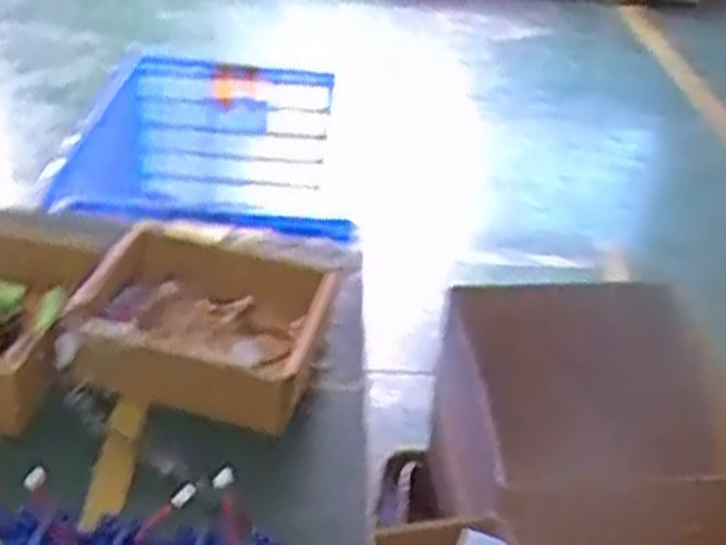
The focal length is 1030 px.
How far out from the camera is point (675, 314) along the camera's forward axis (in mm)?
1124

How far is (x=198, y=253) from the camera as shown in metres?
0.790

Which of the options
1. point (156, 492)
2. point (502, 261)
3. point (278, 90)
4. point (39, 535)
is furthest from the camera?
point (502, 261)

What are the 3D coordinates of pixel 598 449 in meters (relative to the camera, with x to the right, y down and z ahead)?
(0.286, 0.215, 1.256)

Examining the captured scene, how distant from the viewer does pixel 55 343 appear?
2.193ft

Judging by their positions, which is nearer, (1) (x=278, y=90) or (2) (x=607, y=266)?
(1) (x=278, y=90)

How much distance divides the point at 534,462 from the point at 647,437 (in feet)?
0.480

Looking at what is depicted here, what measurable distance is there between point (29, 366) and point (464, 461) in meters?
0.564

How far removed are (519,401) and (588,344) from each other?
0.448 feet

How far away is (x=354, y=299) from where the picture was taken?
0.802 metres

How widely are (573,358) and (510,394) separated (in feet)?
0.344

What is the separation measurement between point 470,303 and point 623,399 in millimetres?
217

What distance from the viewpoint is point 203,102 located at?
2.178m

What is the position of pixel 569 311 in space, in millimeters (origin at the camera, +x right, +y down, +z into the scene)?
(226, 43, 1134)

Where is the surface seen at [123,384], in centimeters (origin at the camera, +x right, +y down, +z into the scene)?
(-15.9, 7.5, 68.0)

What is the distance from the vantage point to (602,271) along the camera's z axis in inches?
97.60

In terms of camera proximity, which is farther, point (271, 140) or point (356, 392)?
point (271, 140)

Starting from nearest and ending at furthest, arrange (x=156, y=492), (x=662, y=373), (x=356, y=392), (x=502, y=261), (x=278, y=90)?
(x=156, y=492), (x=356, y=392), (x=662, y=373), (x=278, y=90), (x=502, y=261)

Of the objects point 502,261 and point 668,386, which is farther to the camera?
point 502,261

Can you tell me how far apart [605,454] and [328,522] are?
0.673 m

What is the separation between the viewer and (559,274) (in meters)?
2.549

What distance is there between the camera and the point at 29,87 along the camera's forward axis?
255.3 cm

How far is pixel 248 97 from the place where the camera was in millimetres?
2107
